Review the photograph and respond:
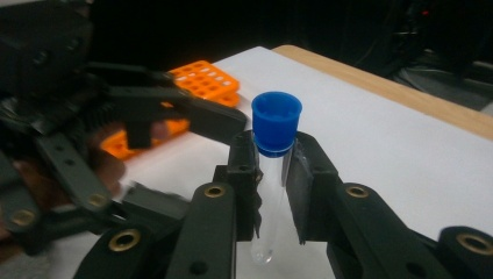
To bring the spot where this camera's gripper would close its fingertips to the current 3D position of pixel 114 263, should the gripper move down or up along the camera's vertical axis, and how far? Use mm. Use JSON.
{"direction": "down", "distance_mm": 17}

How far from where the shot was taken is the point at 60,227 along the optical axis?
0.10 metres

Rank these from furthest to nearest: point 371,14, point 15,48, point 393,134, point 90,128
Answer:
point 371,14, point 393,134, point 90,128, point 15,48

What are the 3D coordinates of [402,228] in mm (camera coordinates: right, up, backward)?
(34, -19, -54)

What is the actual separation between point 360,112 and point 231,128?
301 mm

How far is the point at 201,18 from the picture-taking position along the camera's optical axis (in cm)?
117.6

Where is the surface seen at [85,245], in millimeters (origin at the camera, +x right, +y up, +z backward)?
(-167, -111, -260)

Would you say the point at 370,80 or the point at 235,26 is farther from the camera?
the point at 235,26

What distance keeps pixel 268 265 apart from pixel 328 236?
0.585ft

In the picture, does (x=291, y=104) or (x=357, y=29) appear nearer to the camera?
(x=291, y=104)

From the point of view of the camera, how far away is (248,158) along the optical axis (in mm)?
76

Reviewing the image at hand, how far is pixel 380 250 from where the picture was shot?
0.157ft

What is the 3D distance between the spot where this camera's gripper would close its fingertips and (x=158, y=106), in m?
0.08

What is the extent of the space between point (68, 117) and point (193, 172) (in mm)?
201

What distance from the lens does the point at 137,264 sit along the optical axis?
48 mm

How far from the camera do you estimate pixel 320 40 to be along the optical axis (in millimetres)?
1521

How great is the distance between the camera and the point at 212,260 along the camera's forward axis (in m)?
0.05

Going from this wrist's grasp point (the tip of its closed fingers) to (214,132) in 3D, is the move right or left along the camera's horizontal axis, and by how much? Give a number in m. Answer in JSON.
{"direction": "left", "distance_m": 0.030}

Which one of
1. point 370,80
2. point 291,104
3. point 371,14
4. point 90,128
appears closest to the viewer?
point 291,104

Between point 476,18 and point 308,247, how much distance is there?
5.608 ft

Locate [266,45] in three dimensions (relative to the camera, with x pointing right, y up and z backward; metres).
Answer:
(0.127, 0.578, -1.547)

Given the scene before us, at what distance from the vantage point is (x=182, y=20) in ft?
3.65

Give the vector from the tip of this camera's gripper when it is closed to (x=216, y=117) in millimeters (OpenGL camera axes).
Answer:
(-28, 20, -52)

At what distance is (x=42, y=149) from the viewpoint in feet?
0.38

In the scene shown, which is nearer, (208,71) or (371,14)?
(208,71)

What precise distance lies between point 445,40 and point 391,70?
14.31 inches

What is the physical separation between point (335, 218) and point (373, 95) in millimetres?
419
